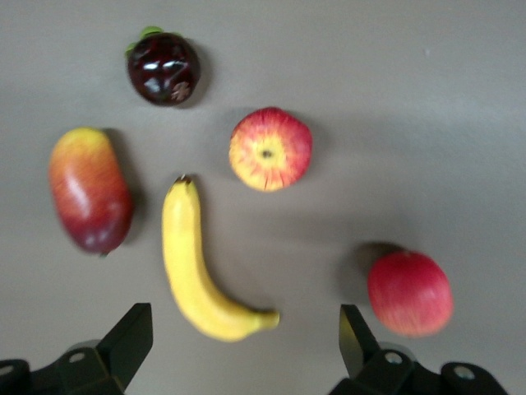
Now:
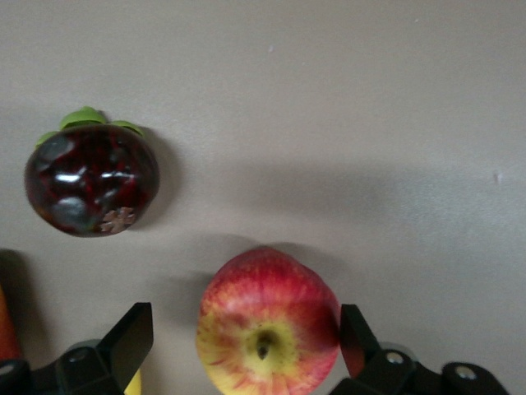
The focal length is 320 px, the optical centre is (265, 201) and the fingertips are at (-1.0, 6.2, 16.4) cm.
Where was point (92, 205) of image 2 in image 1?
[165, 82]
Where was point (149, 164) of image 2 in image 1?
[194, 56]
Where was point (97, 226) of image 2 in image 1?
[169, 95]
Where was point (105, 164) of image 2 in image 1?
[170, 57]
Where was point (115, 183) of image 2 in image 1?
[176, 68]
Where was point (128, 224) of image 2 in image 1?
[186, 95]
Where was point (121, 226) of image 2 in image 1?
[182, 96]
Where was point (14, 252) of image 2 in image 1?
[113, 129]
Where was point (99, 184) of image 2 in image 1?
[168, 69]
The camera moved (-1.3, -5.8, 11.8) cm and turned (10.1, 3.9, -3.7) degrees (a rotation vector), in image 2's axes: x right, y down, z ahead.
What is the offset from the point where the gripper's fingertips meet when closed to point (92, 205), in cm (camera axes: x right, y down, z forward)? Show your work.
In image 1: (165, 82)
Lens distortion: small
Without the rotation = (165, 82) rotated by (-10.1, -3.9, 3.7) degrees = (152, 134)
Disparity in y = 134 - 205 = -71 px
Pixels from centre = 134 - 201 = -67 px
Depth = (focal length * move down - pixels from centre * move ahead) / disparity = (320 * (-5.8) - (-67) * 11.8) / (-71) = (-1856 - (-790.6)) / (-71) = -1065.4 / (-71) = 15.0 cm
Right of the camera = (x - centre x) * depth / focal length = (92 - 265) * 15.0 / 320 = -8.1 cm
Down from the camera = (y - centre y) * depth / focal length = (205 - 201) * 15.0 / 320 = 0.2 cm
From the fingertips = (right, down, depth) - fingertips = (-8.1, 0.2, 15.0) - (-1.0, 6.2, 16.4) = (-7.1, -6.0, -1.4) cm
Between the fingers? no
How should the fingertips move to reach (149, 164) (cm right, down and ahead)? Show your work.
In image 1: (194, 56)
Lens distortion: small
Without the rotation = (194, 56) rotated by (-10.1, -3.9, 3.7) degrees = (183, 113)
Disparity in y = 113 - 164 = -51 px
Pixels from centre = 113 - 201 = -88 px
Depth = (focal length * move down - pixels from centre * move ahead) / disparity = (320 * (-5.8) - (-88) * 11.8) / (-51) = (-1856 - (-1038.4)) / (-51) = -817.6 / (-51) = 16.0 cm
Right of the camera = (x - centre x) * depth / focal length = (149 - 265) * 16.0 / 320 = -5.8 cm
Down from the camera = (y - centre y) * depth / focal length = (164 - 201) * 16.0 / 320 = -1.9 cm
From the fingertips = (right, down, depth) - fingertips = (-5.8, -1.9, 16.0) - (-1.0, 6.2, 16.4) = (-4.8, -8.1, -0.4) cm
Between the fingers? no
